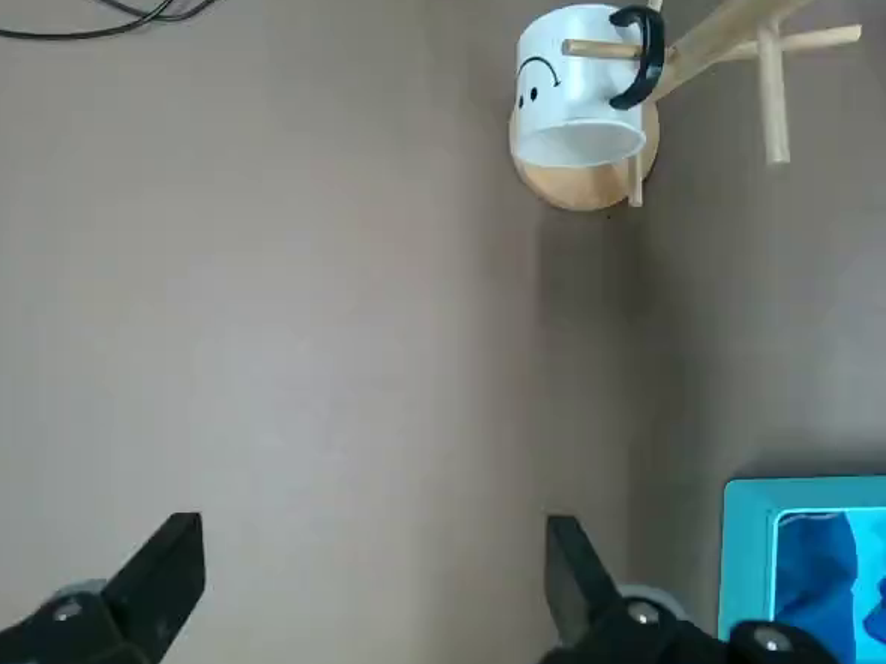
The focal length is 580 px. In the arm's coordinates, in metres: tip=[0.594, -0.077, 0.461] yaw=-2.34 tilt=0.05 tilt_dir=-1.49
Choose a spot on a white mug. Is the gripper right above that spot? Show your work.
White mug: pixel (577, 108)
Where the gripper would land: (393, 344)
Gap right in the image ≈ 0.125 m
Gap up in the image ≈ 0.179 m
Image right, in the arm's axes = (cos(yaw), sin(yaw)) = (cos(-2.34), sin(-2.34)) = (-0.696, -0.718)
Image up, in the arm's axes = (-sin(yaw), cos(yaw)) = (0.718, -0.696)
Move = gap right × image right + gap up × image up = 0.125 × (-0.696, -0.718) + 0.179 × (0.718, -0.696) = (0.042, -0.214) m
Goal = tip + move = (0.594, -0.077) + (0.042, -0.214) = (0.636, -0.291) m
Length of the move = √(0.042² + (-0.214)²) = 0.218 m
Lined up (within 0.02 m)? 0.218 ≥ 0.02, so no
